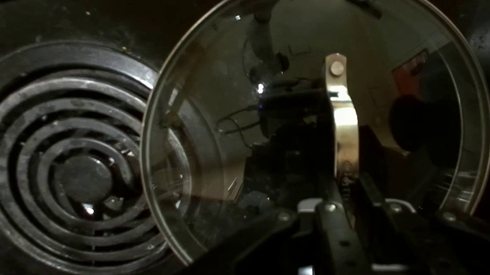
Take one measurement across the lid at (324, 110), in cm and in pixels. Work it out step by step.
Actual size ≈ 20.9 cm
Edges: (141, 143), (484, 82)
Size in pixels = √((484 - 141)² + (143 - 82)²) = 348 px
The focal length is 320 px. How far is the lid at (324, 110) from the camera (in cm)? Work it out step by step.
Depth = focal length · actual size / size in pixels = 320 · 20.9 / 348 = 19.2 cm
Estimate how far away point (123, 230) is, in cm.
24.0
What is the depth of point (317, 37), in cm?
19.7
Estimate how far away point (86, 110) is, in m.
0.211
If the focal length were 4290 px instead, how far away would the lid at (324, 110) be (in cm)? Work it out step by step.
Depth = focal length · actual size / size in pixels = 4290 · 20.9 / 348 = 257.6 cm
